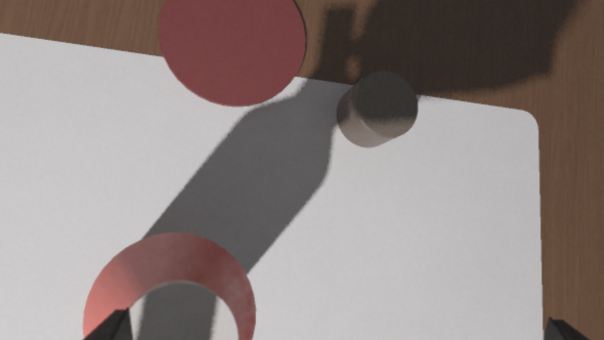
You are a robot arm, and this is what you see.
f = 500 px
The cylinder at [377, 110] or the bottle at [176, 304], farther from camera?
the cylinder
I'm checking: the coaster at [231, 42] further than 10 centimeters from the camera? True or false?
true
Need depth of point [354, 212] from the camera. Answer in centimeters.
31.8 centimeters
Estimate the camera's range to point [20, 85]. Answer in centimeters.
27.5 centimeters
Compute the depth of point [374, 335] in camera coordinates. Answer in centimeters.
31.0 centimeters
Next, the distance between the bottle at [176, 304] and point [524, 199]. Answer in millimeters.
295 millimeters
